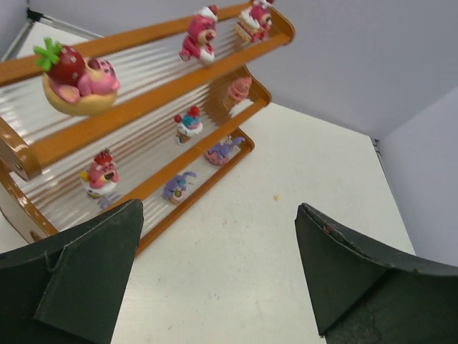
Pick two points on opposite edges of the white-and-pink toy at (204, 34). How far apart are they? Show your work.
Actual size: about 3.3 cm
Opposite edges: (187, 33), (215, 35)
Size in pixels = sqrt((215 - 187)^2 + (35 - 33)^2) = 28 px
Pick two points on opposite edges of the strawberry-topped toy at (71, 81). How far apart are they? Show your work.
Actual size: about 5.1 cm
Opposite edges: (59, 111), (82, 56)
Size in pixels = sqrt((82 - 59)^2 + (111 - 56)^2) = 60 px
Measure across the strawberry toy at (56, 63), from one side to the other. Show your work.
Actual size: about 2.8 cm
Opposite edges: (48, 77), (68, 46)
Size in pixels = sqrt((68 - 48)^2 + (77 - 46)^2) = 37 px
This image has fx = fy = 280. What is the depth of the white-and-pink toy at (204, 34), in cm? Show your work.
Depth = focal length * actual size / size in pixels = 280 * 3.3 / 28 = 33.0 cm
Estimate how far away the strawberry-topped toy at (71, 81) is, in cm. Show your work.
Depth = focal length * actual size / size in pixels = 280 * 5.1 / 60 = 23.8 cm
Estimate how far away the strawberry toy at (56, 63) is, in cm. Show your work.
Depth = focal length * actual size / size in pixels = 280 * 2.8 / 37 = 21.2 cm
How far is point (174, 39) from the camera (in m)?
0.373
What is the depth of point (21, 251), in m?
0.079
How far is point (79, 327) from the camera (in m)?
0.088
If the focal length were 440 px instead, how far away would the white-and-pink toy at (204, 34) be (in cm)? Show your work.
Depth = focal length * actual size / size in pixels = 440 * 3.3 / 28 = 51.9 cm
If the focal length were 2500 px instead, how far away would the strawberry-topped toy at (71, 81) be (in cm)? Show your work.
Depth = focal length * actual size / size in pixels = 2500 * 5.1 / 60 = 212.5 cm
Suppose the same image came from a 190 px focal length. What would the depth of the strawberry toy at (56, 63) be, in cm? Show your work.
Depth = focal length * actual size / size in pixels = 190 * 2.8 / 37 = 14.4 cm
